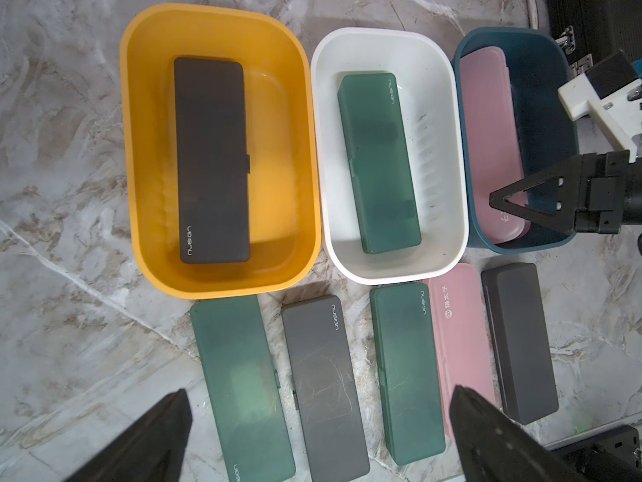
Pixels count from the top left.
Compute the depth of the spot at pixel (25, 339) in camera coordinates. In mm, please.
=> 259
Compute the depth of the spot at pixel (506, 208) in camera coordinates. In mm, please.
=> 286
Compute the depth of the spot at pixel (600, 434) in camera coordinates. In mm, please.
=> 402
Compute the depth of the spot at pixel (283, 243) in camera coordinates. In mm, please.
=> 314
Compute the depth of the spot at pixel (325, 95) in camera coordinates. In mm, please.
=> 332
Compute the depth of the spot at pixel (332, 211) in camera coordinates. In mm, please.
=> 329
